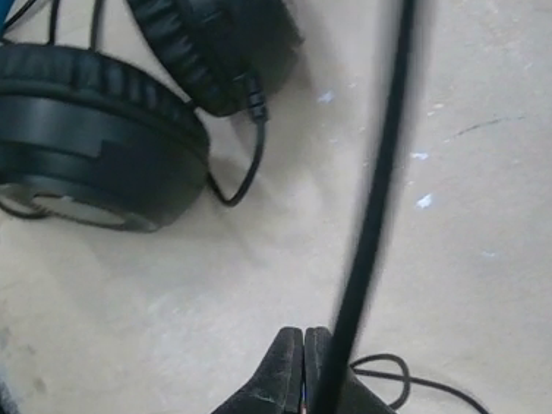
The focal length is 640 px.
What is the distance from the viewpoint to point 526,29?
0.966ft

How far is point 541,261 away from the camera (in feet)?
0.881

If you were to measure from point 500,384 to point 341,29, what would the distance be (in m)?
0.185

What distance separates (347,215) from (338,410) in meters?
0.212

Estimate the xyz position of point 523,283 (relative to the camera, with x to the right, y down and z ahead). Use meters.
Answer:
(0.108, 0.033, 0.269)

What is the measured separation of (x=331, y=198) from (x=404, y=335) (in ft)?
0.241

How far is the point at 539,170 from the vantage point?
0.911 ft

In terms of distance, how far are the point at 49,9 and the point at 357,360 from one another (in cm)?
26.4

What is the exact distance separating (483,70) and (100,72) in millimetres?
169

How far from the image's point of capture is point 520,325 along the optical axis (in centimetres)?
26.5

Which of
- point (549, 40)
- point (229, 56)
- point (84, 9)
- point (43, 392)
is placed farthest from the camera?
point (84, 9)

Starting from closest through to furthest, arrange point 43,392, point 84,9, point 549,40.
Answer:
point 549,40
point 43,392
point 84,9

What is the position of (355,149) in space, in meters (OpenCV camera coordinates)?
(0.038, -0.027, 0.306)

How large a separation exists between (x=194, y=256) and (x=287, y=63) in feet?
0.348

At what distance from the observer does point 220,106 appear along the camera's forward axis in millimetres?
274

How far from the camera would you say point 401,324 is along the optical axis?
0.921ft

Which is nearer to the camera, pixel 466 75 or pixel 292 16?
pixel 292 16

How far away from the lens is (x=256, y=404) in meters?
0.093

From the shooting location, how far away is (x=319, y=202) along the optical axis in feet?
1.004

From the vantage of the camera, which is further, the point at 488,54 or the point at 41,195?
the point at 488,54

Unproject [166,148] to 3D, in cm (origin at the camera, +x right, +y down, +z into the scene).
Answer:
(-4.3, -2.3, 25.8)

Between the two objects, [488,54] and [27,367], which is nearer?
[488,54]

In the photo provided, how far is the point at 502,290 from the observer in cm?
27.0
